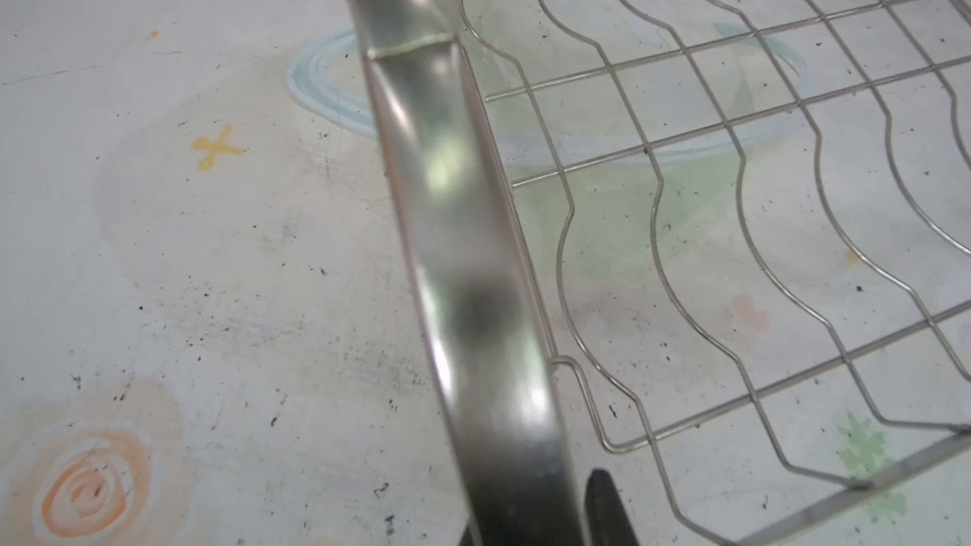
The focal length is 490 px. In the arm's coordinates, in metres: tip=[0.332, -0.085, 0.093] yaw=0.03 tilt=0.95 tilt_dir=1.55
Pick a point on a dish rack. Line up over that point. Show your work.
Dish rack: pixel (752, 43)
Where the gripper would land: (537, 501)
Error right in the picture ≈ 0.118 m
Error up in the picture ≈ 0.211 m
Picture right, in the arm's axes = (cos(yaw), sin(yaw)) = (cos(0.03), sin(0.03)) = (1.000, 0.030)
Picture up, in the arm's axes = (-sin(yaw), cos(yaw)) = (-0.030, 1.000)
Move = error right × picture right + error up × picture up = 0.118 × (1.000, 0.030) + 0.211 × (-0.030, 1.000) = (0.112, 0.215) m
New position = tip + move = (0.332, -0.085) + (0.112, 0.215) = (0.444, 0.130) m
Distance to move = √(0.112² + 0.215²) = 0.242 m
Lined up to begin with (within 0.02 m)? 0.242 ≥ 0.02, so no
